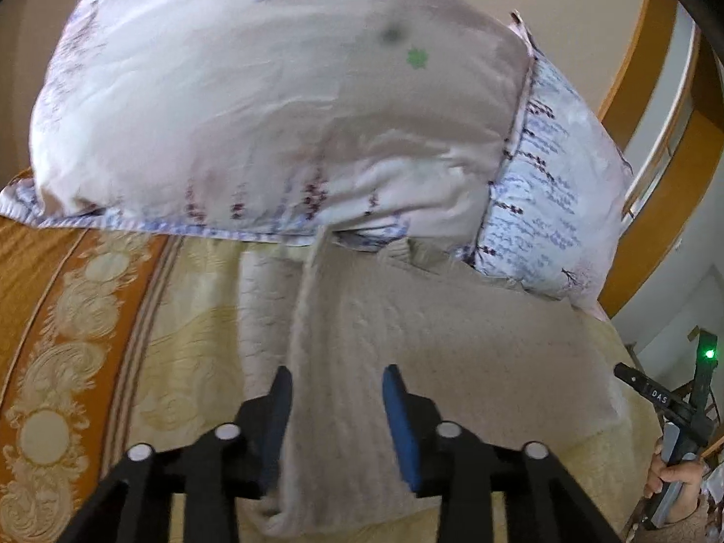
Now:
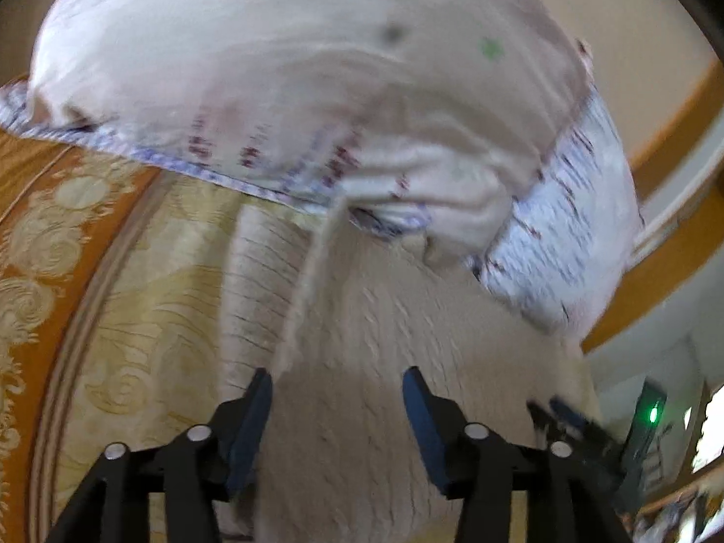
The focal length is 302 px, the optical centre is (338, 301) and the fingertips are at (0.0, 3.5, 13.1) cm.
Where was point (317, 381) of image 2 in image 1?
[323, 379]
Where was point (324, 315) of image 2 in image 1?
[321, 326]
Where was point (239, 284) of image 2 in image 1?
[249, 316]
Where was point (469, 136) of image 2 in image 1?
[422, 142]
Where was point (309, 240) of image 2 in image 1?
[301, 268]
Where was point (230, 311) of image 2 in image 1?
[246, 337]
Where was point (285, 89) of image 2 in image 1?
[251, 150]
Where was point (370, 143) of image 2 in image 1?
[333, 174]
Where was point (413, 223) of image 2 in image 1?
[392, 232]
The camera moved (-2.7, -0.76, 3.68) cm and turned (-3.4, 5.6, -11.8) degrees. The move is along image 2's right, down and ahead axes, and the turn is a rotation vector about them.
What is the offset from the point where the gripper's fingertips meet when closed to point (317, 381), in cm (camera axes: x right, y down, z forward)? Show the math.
Match in image 1: (323, 379)
Lens distortion: small
Corrected for the turn = (323, 379) rotated by (3.4, -5.6, 11.8) degrees = (280, 353)
Parallax in x = 280 - 317 = -37 px
Pixels from centre = 280 - 338 = -58 px
Depth = (focal length * move right - pixels from centre * move ahead) / parallax = (302 * (-2.7) - (-58) * 3.68) / (-37) = (-815.4 - (-213.44)) / (-37) = -601.96 / (-37) = 16.3 cm
Right of the camera = (x - centre x) * depth / focal length = (317 - 338) * 16.3 / 302 = -1.1 cm
Down from the camera = (y - centre y) * depth / focal length = (381 - 301) * 16.3 / 302 = 4.3 cm
Offset = (right, down, depth) - fingertips = (-1.1, 4.3, 16.3) - (0.0, 3.5, 13.1) = (-1.1, 0.8, 3.2) cm
If I closed now, would that point be between the fingertips? no
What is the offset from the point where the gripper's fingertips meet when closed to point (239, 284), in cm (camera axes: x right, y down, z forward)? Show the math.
Match in image 1: (249, 316)
Lens distortion: small
Corrected for the turn = (249, 316) rotated by (3.4, -5.6, 11.8) degrees = (217, 276)
Parallax in x = 217 - 239 = -22 px
Pixels from centre = 217 - 338 = -121 px
Depth = (focal length * move right - pixels from centre * move ahead) / parallax = (302 * (-2.7) - (-121) * 3.68) / (-22) = (-815.4 - (-445.28)) / (-22) = -370.12 / (-22) = 16.8 cm
Right of the camera ~ -5.7 cm
Down from the camera ~ -0.9 cm
Offset = (right, down, depth) - fingertips = (-5.7, -0.9, 16.8) - (0.0, 3.5, 13.1) = (-5.7, -4.4, 3.7) cm
If I closed now, would that point be between the fingertips? no
